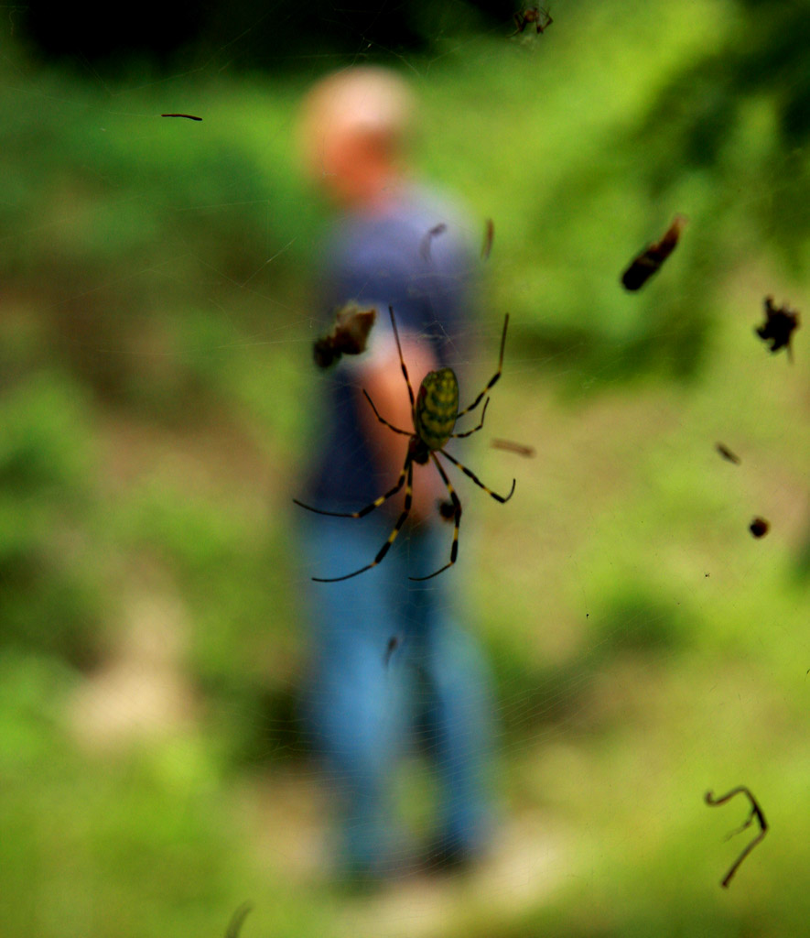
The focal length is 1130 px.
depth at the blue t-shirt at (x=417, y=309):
217.8cm
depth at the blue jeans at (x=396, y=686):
263.3cm
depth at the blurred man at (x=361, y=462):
239.0cm
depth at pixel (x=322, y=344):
208.3cm
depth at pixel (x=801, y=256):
182.5cm
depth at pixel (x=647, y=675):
311.0cm
